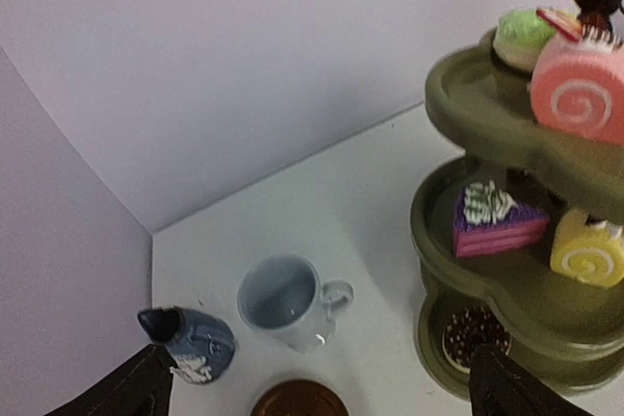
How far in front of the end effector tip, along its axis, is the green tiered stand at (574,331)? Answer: Looks like 5.8 cm.
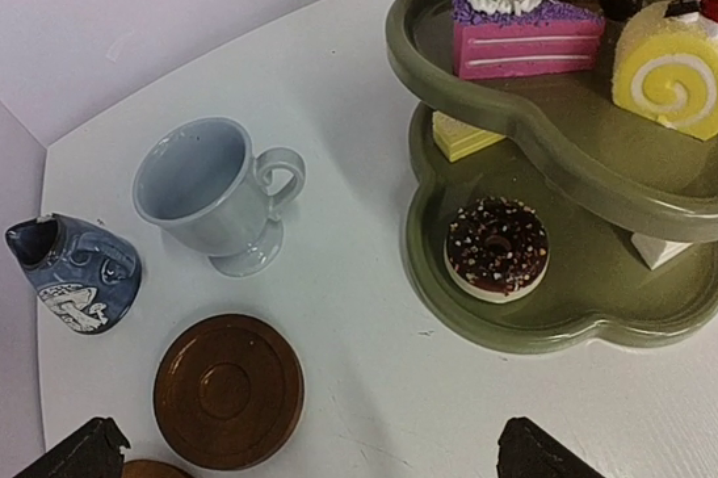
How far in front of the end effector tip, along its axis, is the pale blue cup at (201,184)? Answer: Looks like 24.7 cm.
